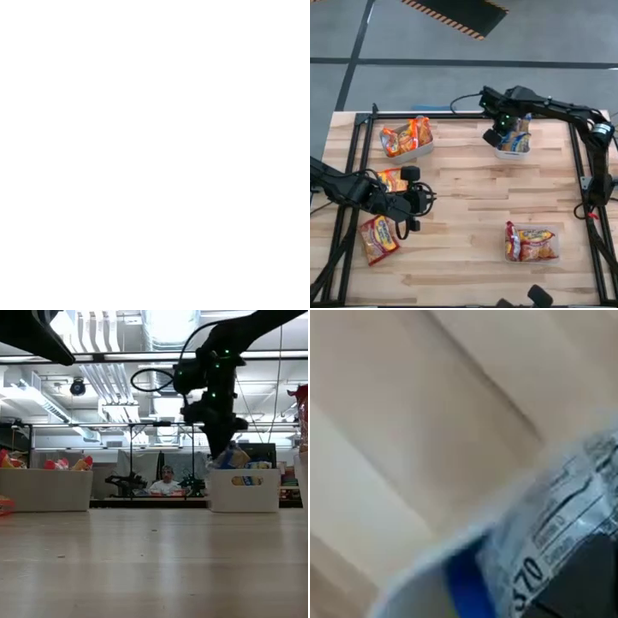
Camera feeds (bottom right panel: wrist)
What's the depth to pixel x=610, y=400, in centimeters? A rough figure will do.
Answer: About 20 cm.
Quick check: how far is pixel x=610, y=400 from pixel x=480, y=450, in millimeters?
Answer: About 53 mm.
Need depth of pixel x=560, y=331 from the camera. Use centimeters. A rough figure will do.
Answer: About 20 cm.
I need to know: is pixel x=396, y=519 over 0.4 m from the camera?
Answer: No.
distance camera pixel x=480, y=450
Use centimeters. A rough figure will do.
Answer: About 21 cm.
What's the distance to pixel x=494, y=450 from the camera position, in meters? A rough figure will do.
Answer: About 0.21 m.
